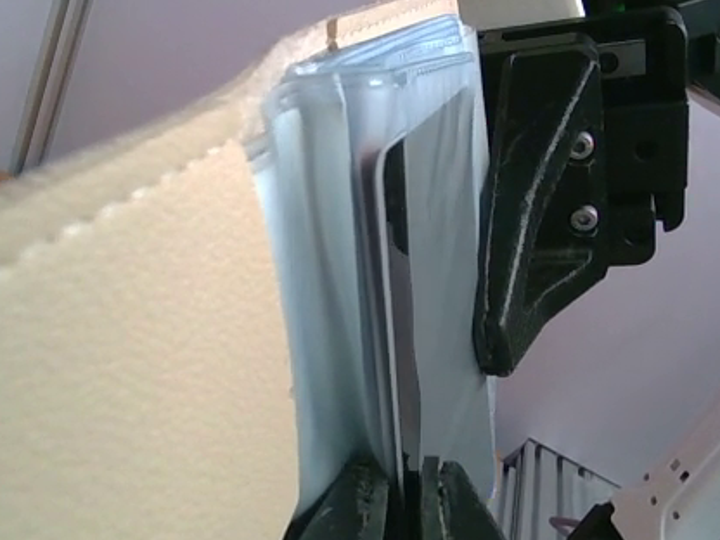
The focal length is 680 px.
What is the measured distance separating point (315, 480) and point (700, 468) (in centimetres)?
43.1

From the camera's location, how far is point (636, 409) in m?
0.787

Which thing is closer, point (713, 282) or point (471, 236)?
point (471, 236)

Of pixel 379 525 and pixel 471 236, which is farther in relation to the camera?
pixel 471 236

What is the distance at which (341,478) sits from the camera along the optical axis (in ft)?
0.278

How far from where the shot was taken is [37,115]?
85.0 cm

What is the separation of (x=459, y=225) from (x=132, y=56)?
2.582 feet

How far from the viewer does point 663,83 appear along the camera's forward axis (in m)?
0.180

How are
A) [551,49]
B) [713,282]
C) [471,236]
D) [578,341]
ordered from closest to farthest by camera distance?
[471,236]
[551,49]
[713,282]
[578,341]

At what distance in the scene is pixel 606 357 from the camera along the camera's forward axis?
2.540 ft

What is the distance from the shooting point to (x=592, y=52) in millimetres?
159

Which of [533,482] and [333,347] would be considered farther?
[533,482]

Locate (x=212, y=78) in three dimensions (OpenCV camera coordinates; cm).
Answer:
(-17.1, -22.3, 79.3)

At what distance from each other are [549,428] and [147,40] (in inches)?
26.26

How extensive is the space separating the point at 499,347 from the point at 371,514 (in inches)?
2.29

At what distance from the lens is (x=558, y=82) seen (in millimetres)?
155

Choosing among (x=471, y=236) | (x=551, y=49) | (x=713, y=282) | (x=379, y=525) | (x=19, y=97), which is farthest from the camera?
(x=19, y=97)

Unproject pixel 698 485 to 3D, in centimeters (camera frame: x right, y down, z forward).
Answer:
(22.5, 14.4, 43.9)

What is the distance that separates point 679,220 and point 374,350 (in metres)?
0.136

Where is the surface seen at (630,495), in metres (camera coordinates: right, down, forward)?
(0.197, 0.164, 0.482)

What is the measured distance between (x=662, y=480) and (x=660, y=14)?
0.386 meters

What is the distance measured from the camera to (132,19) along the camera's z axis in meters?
0.798

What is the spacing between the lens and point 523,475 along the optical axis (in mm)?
763
